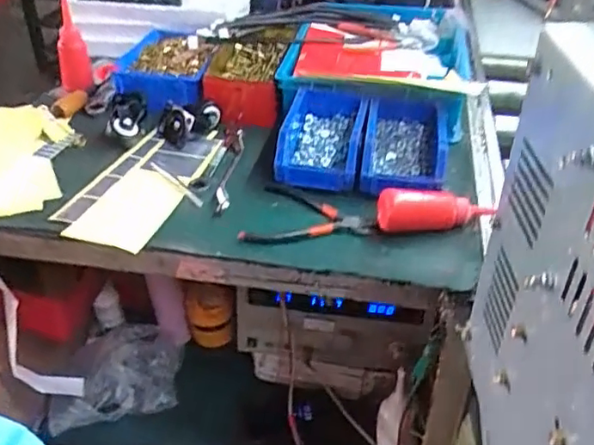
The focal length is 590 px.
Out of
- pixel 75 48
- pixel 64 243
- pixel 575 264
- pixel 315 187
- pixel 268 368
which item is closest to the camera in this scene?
pixel 575 264

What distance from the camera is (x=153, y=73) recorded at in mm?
895

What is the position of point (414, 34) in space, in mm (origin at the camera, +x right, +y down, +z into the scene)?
(201, -320, 1005)

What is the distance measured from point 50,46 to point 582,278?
2642 mm

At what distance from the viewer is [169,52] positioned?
0.953 m

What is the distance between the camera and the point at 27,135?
0.857 m

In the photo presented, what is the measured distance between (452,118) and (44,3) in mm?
2242

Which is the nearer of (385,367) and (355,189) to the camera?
(355,189)

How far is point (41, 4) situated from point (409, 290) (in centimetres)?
244.7

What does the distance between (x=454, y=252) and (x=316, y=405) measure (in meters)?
0.458

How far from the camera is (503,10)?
124.8 centimetres

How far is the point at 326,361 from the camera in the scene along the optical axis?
1032mm

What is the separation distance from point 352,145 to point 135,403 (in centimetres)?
60.0

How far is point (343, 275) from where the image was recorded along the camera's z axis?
0.626 m

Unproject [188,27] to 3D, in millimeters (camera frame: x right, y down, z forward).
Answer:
(-182, -327, 996)

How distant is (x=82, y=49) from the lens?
95.2cm

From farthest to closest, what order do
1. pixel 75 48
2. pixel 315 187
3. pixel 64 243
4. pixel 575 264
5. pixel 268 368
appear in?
pixel 268 368, pixel 75 48, pixel 315 187, pixel 64 243, pixel 575 264

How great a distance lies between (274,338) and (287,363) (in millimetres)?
69

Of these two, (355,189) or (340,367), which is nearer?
(355,189)

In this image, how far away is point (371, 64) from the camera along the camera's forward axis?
36.90 inches

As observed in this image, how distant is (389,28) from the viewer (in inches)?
39.75

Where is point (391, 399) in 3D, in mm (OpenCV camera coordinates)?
(149, 280, 932)

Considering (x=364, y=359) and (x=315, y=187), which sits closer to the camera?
(x=315, y=187)
